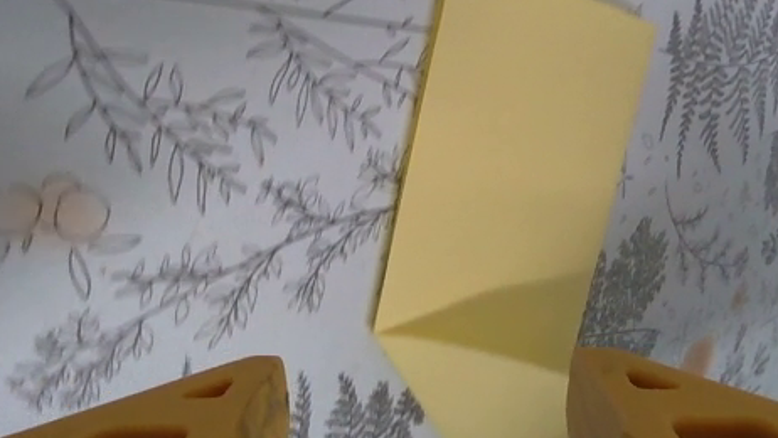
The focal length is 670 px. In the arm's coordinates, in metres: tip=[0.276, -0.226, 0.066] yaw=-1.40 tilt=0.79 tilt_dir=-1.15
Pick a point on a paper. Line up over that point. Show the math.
Paper: at (534, 78)
Spot straight below the gripper: (227, 259)
Offset right in the image ≈ 0.098 m
Offset up in the image ≈ 0.024 m
Image right, in the arm's axes = (cos(yaw), sin(yaw)) = (cos(-1.40), sin(-1.40)) = (0.170, -0.985)
Image up, in the arm's axes = (-sin(yaw), cos(yaw)) = (0.985, 0.170)
Move = offset right × image right + offset up × image up = 0.098 × (0.170, -0.985) + 0.024 × (0.985, 0.170) = (0.040, -0.092) m
Goal = tip + move = (0.276, -0.226) + (0.040, -0.092) = (0.316, -0.318) m
Distance to move = √(0.040² + (-0.092)²) = 0.100 m
Lined up to begin with (within 0.02 m)? 0.100 ≥ 0.02, so no
